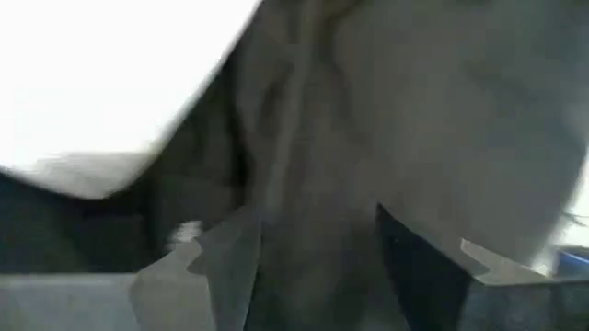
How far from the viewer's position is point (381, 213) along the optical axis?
0.102 metres

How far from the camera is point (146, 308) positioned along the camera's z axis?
0.119 feet

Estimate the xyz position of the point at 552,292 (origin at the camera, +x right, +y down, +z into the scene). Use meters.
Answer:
(0.038, 0.019, 0.043)

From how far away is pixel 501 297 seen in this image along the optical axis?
52 mm

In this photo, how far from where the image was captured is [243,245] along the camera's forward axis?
7.9 cm

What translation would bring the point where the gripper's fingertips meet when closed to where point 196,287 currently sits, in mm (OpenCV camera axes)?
(-27, 3, -58)

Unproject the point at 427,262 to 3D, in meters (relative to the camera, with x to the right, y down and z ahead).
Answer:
(0.034, 0.024, 0.074)

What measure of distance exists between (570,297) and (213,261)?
59mm

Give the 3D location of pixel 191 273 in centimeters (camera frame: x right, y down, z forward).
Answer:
(-2.0, 2.1, 5.8)

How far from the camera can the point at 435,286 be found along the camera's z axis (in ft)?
0.233

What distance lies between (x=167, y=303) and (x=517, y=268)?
6.8 cm

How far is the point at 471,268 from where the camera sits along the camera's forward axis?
0.200 feet

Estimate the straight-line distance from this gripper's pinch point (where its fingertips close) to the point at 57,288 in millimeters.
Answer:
84

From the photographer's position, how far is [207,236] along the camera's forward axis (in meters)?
0.074

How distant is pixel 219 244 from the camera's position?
0.231 feet

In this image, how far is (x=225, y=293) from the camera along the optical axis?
67mm

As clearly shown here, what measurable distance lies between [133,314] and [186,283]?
16 mm
